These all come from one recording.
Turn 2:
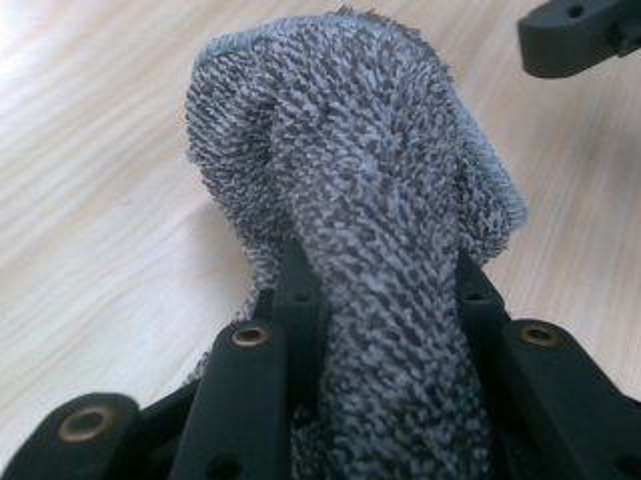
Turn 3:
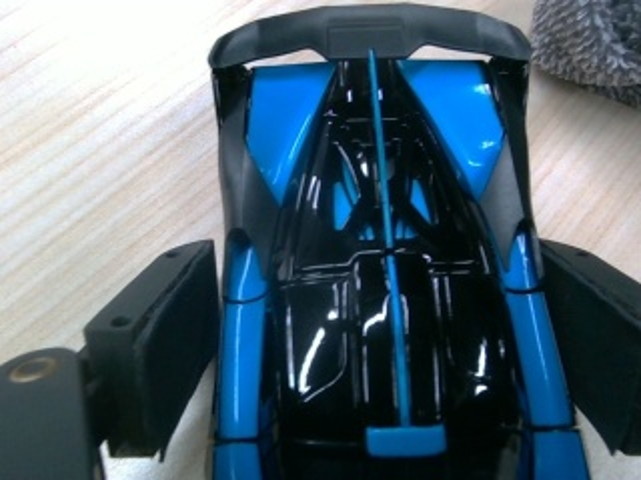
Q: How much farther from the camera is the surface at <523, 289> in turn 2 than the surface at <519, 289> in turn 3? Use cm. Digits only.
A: 9.6
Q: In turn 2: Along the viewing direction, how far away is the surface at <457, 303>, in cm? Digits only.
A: 6.9
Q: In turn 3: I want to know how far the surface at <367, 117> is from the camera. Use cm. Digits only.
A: 8.8
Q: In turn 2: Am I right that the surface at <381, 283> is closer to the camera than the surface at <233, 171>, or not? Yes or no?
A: Yes
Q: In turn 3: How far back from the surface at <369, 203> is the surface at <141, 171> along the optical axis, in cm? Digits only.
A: 3.8
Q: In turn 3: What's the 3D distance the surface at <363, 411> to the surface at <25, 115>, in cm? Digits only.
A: 12.9
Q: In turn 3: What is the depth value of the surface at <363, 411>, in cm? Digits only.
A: 7.2
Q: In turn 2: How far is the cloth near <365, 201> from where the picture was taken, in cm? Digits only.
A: 6.9
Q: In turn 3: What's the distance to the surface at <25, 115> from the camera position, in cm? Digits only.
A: 13.0
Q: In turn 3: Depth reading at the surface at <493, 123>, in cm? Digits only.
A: 8.6
